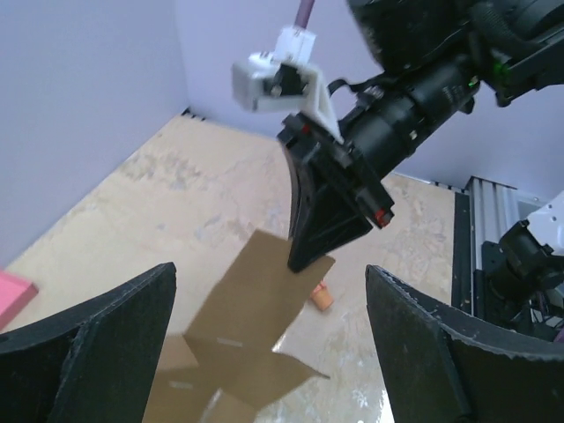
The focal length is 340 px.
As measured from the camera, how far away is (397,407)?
0.345 ft

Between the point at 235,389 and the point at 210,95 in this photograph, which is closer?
the point at 235,389

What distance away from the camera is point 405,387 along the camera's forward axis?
0.322ft

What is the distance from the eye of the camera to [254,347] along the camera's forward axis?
340 mm

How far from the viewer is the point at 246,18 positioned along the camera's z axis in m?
0.71

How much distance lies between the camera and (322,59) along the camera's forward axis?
71.5cm

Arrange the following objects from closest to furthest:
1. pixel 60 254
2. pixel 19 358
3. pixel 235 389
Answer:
pixel 19 358
pixel 235 389
pixel 60 254

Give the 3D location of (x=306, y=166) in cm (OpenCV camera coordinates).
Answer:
(1.3, -3.2, 23.2)

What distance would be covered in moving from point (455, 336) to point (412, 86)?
0.688 feet

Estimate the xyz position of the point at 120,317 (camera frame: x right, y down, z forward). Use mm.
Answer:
(-48, 29, 97)

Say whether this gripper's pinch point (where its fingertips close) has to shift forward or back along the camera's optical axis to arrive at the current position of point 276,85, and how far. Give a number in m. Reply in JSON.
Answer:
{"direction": "forward", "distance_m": 0.051}

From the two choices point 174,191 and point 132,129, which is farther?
point 132,129

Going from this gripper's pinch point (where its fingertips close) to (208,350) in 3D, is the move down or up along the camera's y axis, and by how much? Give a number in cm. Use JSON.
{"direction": "down", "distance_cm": 10.2}

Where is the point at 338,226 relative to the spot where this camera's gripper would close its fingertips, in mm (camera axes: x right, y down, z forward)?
(50, -15, 136)

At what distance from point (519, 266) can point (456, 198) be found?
27.5cm

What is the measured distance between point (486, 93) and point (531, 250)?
13.26 inches

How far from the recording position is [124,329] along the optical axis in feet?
0.33

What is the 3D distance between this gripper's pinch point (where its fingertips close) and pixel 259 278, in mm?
160

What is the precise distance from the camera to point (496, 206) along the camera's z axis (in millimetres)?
721

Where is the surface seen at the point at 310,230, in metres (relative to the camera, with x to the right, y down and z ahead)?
(0.019, 0.013, 0.278)

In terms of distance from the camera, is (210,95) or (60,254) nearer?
(60,254)

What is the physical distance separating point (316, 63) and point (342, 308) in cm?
50.4

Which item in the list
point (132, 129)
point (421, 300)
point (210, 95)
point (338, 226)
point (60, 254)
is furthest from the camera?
point (210, 95)

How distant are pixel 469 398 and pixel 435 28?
225mm

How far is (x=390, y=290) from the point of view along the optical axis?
11.2 centimetres

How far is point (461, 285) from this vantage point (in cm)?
59.0

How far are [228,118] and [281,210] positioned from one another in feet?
1.20
